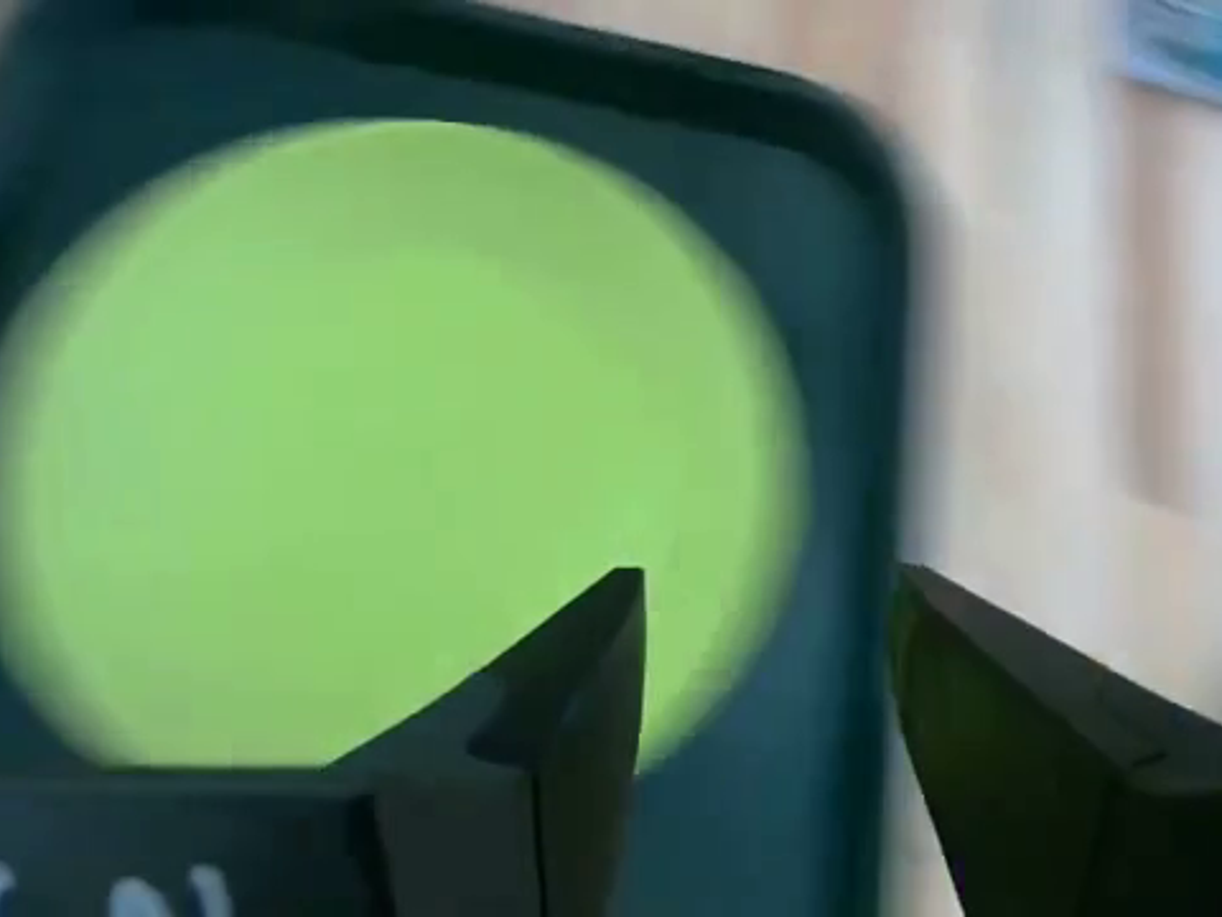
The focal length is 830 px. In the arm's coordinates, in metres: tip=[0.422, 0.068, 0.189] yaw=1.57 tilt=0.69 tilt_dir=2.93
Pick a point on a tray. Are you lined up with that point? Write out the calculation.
Tray: at (138, 80)
Where the gripper would land if it went straight down: (629, 686)
Error right in the picture ≈ -0.196 m
Error up in the picture ≈ 0.221 m
Picture right, in the arm's axes = (cos(yaw), sin(yaw)) = (cos(1.57), sin(1.57)) = (0.001, 1.000)
Picture up, in the arm's axes = (-sin(yaw), cos(yaw)) = (-1.000, 0.001)
Move = error right * picture right + error up * picture up = -0.196 * (0.001, 1.000) + 0.221 * (-1.000, 0.001) = (-0.221, -0.196) m
Goal = tip + move = (0.422, 0.068) + (-0.221, -0.196) = (0.201, -0.128) m
Length of the move = sqrt((-0.221)^2 + (-0.196)^2) = 0.295 m
Lined up (within 0.02 m)? 0.295 >= 0.02, so no
